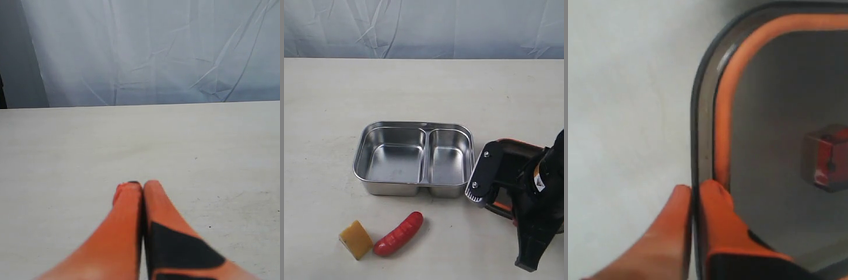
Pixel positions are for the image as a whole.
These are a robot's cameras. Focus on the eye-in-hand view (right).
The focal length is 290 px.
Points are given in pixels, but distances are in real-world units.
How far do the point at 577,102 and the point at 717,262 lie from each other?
0.130 meters

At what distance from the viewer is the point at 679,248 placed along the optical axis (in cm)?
7.4

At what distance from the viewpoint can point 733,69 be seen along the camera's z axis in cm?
10.5

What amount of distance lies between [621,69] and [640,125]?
0.113 ft

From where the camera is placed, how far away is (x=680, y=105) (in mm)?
174

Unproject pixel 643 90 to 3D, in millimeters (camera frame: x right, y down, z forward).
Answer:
(-38, -29, 166)

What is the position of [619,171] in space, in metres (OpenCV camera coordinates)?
(-0.055, 0.020, 0.178)

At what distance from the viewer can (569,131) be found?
164 millimetres

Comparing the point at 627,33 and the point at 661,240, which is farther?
the point at 627,33

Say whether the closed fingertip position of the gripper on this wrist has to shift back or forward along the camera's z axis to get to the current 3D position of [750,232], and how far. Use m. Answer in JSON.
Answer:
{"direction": "back", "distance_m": 0.040}

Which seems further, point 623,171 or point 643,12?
point 623,171

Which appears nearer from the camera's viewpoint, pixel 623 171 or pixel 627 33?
pixel 627 33

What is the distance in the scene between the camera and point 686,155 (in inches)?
7.25

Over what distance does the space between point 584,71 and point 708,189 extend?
10.1cm

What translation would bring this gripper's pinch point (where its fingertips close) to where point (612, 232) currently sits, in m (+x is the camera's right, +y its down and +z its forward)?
(-0.058, 0.031, 0.068)

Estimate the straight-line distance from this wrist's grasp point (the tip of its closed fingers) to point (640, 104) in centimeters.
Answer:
7.7

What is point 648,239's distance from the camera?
0.078 m

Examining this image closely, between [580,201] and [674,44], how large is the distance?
112mm

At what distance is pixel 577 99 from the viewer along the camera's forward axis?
160 mm

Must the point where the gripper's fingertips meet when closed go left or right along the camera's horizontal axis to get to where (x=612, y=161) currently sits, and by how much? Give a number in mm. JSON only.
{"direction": "left", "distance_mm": 54}

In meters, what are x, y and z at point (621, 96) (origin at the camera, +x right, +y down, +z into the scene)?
(-0.050, -0.026, 0.164)

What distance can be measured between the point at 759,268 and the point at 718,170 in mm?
54

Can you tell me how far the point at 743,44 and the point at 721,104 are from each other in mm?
23

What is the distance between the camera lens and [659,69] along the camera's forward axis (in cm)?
16.4

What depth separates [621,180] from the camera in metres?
0.180

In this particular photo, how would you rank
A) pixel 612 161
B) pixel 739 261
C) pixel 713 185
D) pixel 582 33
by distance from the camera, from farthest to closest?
pixel 612 161 > pixel 582 33 > pixel 713 185 > pixel 739 261

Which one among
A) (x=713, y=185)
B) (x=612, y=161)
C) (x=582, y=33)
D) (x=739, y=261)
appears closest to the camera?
(x=739, y=261)
